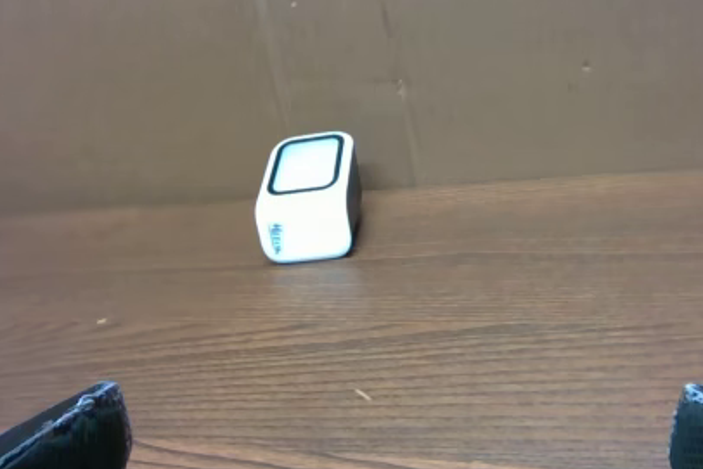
State the distance between the gripper fingertips and the small white box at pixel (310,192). Answer in millimeters.
Answer:
I'd put it at 447mm.
